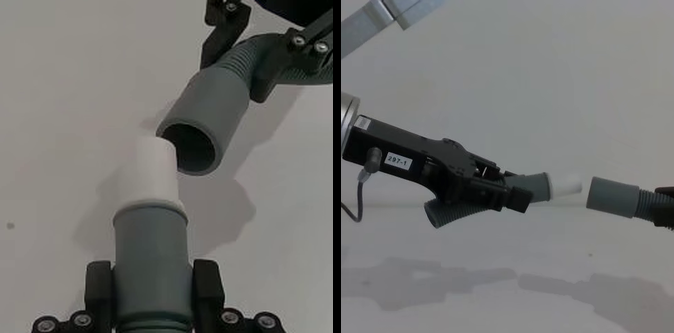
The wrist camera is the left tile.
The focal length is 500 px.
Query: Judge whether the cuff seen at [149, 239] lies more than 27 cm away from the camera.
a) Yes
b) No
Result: b) No
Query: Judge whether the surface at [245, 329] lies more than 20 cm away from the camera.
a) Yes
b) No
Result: b) No
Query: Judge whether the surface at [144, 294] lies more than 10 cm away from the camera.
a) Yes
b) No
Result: a) Yes
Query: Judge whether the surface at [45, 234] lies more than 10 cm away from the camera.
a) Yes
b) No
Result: a) Yes
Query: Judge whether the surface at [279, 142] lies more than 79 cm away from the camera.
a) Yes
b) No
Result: b) No
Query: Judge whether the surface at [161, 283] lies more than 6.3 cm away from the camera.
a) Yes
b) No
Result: a) Yes
